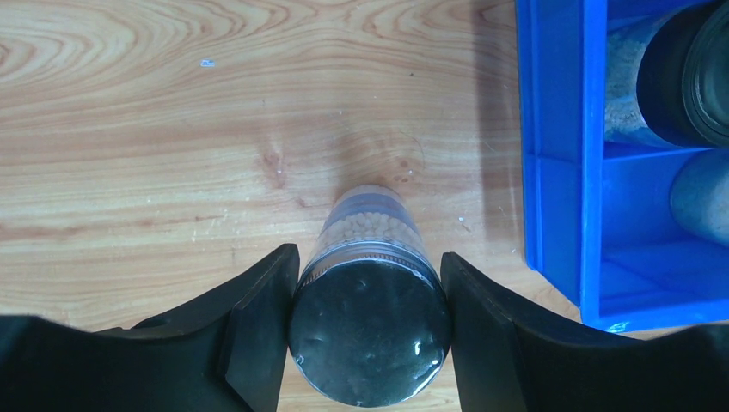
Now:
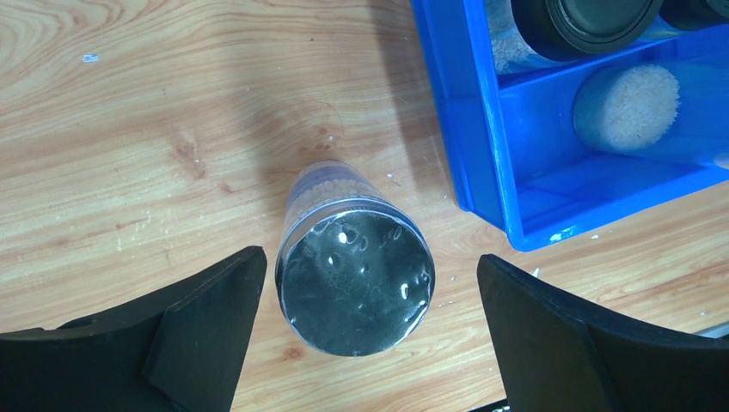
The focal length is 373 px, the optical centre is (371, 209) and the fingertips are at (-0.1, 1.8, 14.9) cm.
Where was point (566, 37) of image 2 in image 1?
[695, 123]
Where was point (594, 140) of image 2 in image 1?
[692, 224]
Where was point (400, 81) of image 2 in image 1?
[491, 127]
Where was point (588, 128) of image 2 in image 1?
[688, 210]
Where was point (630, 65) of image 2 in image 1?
out of view
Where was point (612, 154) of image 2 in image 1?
[711, 242]
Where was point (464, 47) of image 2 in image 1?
[571, 109]
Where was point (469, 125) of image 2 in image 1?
[558, 188]
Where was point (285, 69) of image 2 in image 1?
[380, 98]
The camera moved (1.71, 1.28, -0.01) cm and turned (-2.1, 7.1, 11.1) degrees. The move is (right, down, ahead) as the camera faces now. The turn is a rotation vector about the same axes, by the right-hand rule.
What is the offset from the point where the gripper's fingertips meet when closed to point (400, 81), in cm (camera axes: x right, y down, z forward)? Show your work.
Match in image 1: (491, 127)
Lens distortion: small
With the camera's turn undone = (491, 127) rotated by (2.1, -7.1, -11.1) degrees = (424, 98)
Parallax in x = 424 - 400 = 24 px
Pixels from centre = 424 - 371 = 53 px
Depth = (focal length * move right - pixels from centre * move ahead) / parallax = (373 * 1.71 - 53 * (-0.01)) / 24 = (637.83 - (-0.53)) / 24 = 638.36 / 24 = 26.6 cm
Right of the camera ~ 2.1 cm
Down from the camera ~ -9.3 cm
From the fingertips = (right, down, depth) - fingertips = (2.1, -9.3, 26.6) - (-0.1, 1.8, 14.9) = (2.2, -11.1, 11.7) cm
Between the fingers? no
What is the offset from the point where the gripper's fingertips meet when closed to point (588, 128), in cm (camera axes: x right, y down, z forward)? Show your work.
Match in image 1: (688, 210)
Lens distortion: small, but the shift is too small to rely on once the turn is undone
Estimated depth ~ 27.4 cm
Right of the camera ~ 16.2 cm
Down from the camera ~ -6.1 cm
From the fingertips = (right, down, depth) - fingertips = (16.2, -6.1, 27.4) - (-0.1, 1.8, 14.9) = (16.3, -7.9, 12.5) cm
Between the fingers? no
